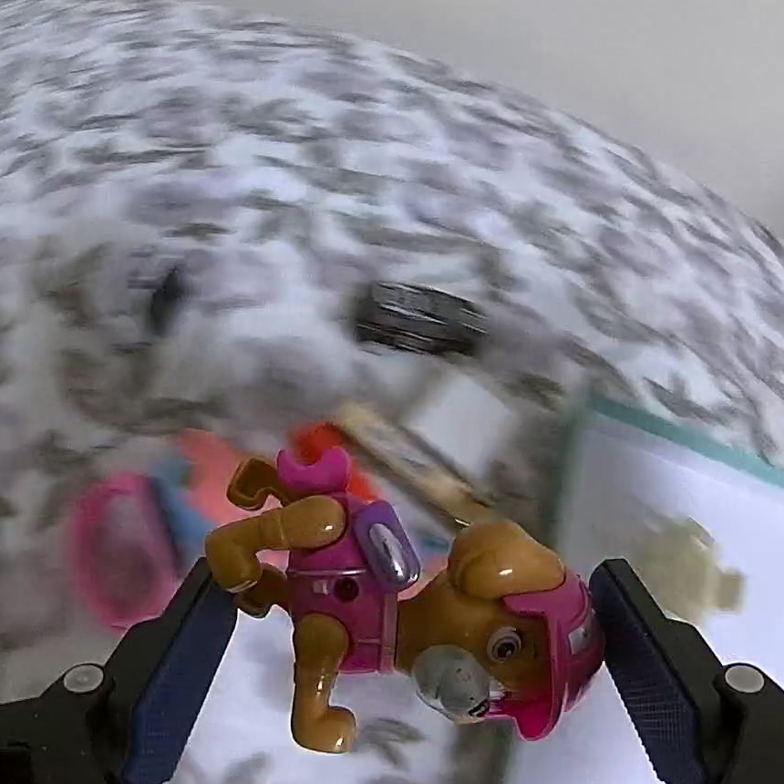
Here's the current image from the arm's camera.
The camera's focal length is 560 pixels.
| the black toy car width estimate | 0.033 metres. |
| the black toy car span | 0.071 metres. |
| sensor-to-black toy car distance | 0.274 metres. |
